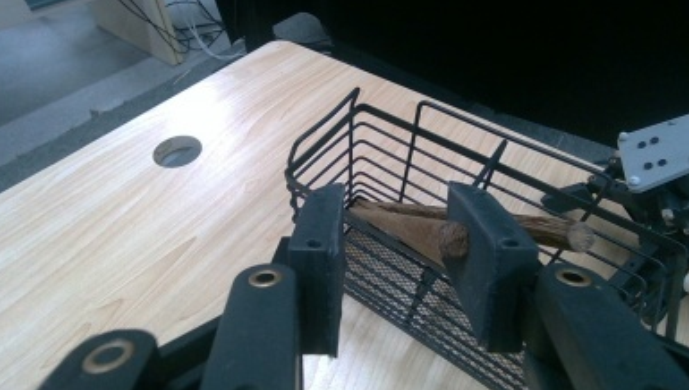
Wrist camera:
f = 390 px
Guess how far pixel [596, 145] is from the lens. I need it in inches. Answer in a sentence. I'd estimate 48.1 inches.
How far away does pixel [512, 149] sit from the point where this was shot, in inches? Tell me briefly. 17.1 inches or so.
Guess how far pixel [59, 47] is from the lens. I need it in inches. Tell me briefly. Roughly 68.5 inches from the viewpoint.
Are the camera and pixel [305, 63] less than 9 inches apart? no
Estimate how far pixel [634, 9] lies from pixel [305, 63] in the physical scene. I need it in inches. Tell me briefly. Around 33.1 inches, point to point.
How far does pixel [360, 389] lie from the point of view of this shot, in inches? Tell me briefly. About 10.6 inches from the camera.
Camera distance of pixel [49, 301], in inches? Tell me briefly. Roughly 12.2 inches from the viewpoint.
